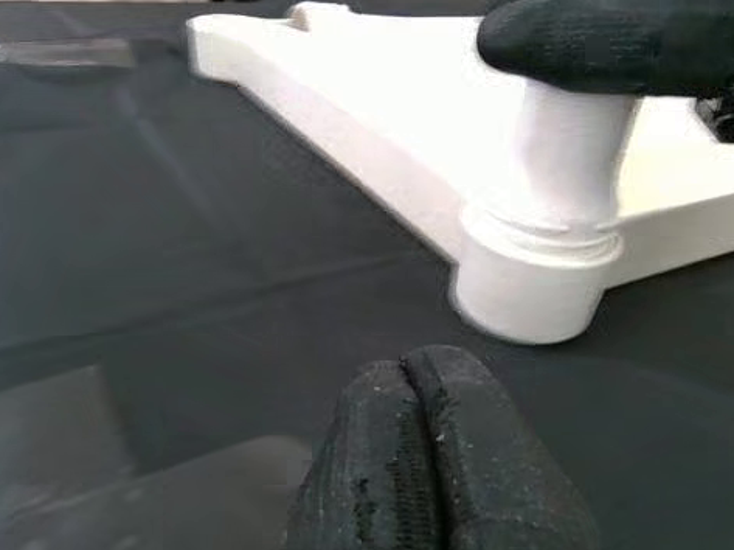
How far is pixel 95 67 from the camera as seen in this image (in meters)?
0.444

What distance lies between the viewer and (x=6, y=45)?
0.466 meters

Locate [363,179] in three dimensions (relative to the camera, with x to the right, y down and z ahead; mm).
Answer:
(-1, -45, 302)

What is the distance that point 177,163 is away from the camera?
0.323 metres

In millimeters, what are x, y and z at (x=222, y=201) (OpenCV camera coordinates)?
(-66, -33, 291)

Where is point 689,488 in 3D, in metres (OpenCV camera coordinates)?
(0.090, 0.059, 0.172)

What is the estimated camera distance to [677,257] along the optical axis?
260 millimetres

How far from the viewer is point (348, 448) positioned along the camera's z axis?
70mm

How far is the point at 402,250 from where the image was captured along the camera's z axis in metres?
0.266

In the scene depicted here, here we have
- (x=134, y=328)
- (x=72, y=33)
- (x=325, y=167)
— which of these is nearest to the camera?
(x=134, y=328)

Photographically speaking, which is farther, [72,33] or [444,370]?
[72,33]

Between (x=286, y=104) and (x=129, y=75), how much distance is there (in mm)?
150

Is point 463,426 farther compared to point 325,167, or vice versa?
point 325,167

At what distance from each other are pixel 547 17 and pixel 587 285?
0.281 feet

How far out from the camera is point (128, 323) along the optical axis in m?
0.211

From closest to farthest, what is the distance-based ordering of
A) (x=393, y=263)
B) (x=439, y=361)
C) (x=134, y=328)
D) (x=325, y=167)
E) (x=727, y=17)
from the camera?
(x=439, y=361)
(x=727, y=17)
(x=134, y=328)
(x=393, y=263)
(x=325, y=167)

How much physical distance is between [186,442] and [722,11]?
0.166 metres

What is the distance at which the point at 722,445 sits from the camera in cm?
18.7

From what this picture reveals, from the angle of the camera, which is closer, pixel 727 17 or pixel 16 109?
pixel 727 17

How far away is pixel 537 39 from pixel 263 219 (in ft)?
0.508

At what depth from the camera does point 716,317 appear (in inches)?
9.66

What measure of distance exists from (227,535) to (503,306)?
11.4 centimetres

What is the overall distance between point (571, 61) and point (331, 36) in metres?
0.310
